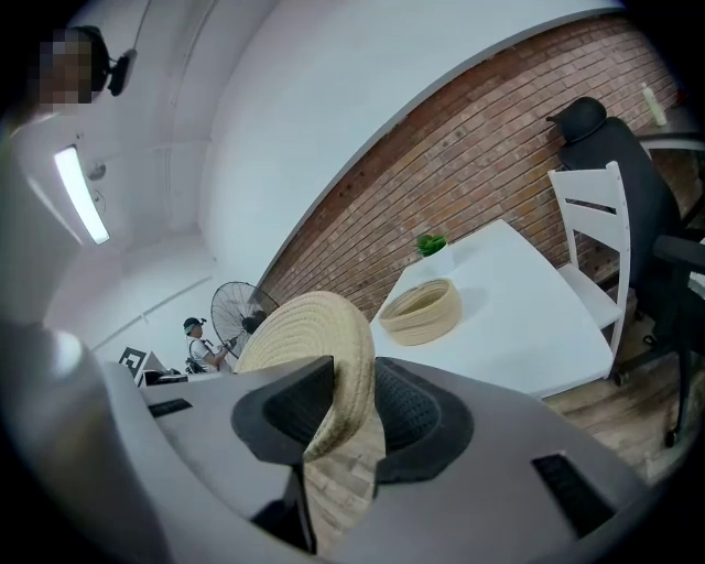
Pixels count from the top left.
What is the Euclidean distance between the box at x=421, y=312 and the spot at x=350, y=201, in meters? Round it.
0.91
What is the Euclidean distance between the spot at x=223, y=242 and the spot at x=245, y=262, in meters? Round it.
0.62
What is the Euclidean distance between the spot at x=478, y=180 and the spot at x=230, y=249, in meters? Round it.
2.64
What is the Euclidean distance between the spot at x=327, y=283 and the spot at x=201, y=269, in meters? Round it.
2.50
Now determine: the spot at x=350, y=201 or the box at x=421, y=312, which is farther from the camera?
spot at x=350, y=201
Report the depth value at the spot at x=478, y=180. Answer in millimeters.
627
